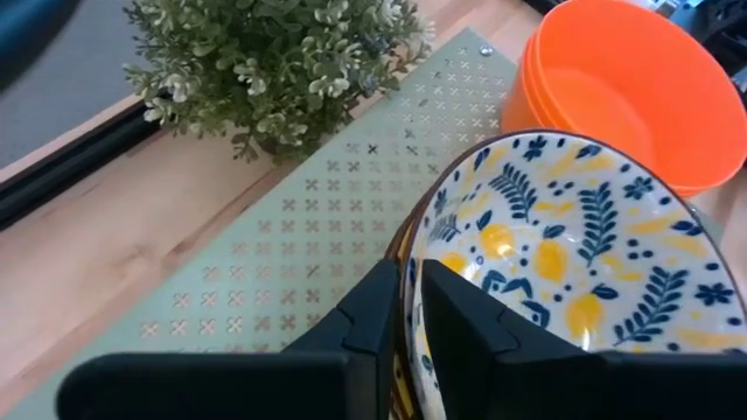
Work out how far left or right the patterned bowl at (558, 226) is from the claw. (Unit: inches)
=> 2.5 right
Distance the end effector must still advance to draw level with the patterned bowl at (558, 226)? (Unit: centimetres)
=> 4.7
